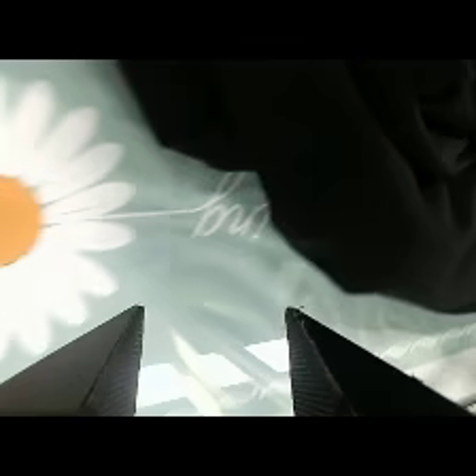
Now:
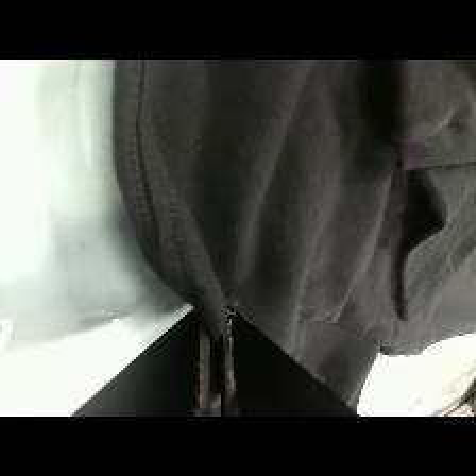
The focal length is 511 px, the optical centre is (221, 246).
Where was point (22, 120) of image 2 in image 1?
out of view
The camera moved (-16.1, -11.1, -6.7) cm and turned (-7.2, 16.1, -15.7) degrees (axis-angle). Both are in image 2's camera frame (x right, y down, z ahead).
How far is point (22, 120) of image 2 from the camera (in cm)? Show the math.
Same point in image 1: out of view, so can't triangulate
Estimated depth ≈ 10.8 cm
